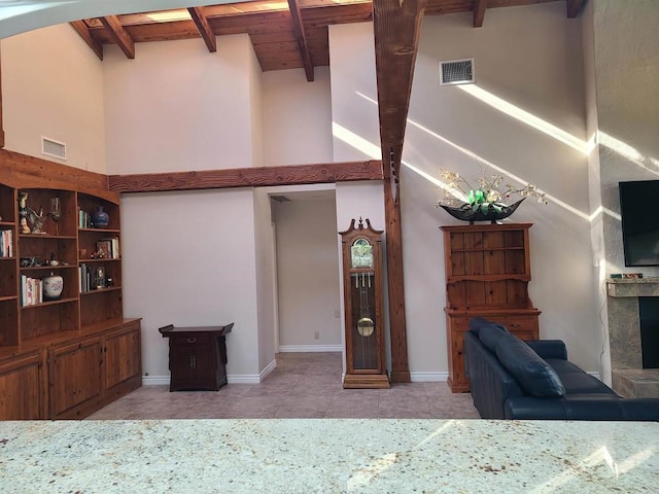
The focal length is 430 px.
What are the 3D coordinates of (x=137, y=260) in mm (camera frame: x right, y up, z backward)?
(-2399, -174, -5379)

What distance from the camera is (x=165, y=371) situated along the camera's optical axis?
5.30 meters

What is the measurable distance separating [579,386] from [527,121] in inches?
122

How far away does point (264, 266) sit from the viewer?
5.63 m

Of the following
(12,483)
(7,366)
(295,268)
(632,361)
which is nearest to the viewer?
(12,483)

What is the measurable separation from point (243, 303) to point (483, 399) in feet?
9.74

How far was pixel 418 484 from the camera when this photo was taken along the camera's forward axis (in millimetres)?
901

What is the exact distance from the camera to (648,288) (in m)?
4.50

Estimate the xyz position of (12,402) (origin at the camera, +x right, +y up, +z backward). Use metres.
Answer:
(-2.49, -1.23, -3.39)

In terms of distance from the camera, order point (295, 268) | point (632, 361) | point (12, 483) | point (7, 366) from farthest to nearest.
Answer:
point (295, 268)
point (632, 361)
point (7, 366)
point (12, 483)

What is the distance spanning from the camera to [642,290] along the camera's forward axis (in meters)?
4.51

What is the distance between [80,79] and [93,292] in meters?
2.50

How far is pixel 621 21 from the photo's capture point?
4660mm

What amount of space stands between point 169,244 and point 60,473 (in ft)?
15.0

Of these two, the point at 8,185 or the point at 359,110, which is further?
the point at 359,110

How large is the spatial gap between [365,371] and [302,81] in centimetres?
391

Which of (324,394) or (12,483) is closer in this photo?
(12,483)

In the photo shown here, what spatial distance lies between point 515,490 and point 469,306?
4264mm

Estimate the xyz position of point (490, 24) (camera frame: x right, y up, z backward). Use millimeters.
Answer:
(1904, 2634, -5086)

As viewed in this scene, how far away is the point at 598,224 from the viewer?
4777 millimetres

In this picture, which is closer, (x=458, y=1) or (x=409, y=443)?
(x=409, y=443)

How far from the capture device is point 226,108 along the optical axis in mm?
5320

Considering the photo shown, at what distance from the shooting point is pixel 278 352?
6961 millimetres
